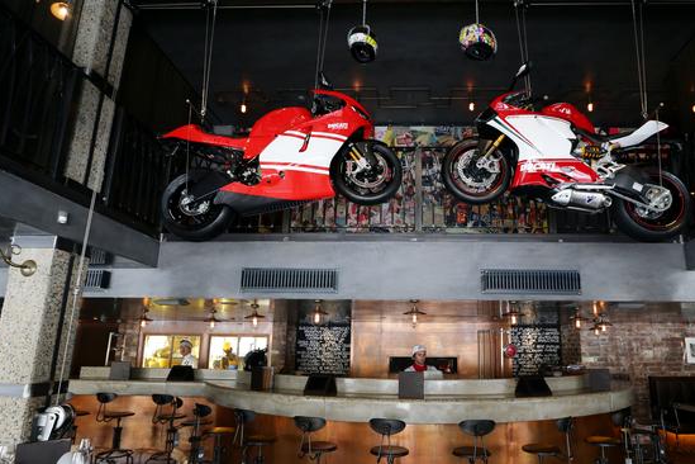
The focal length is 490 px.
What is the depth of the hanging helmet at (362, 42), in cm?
428.5
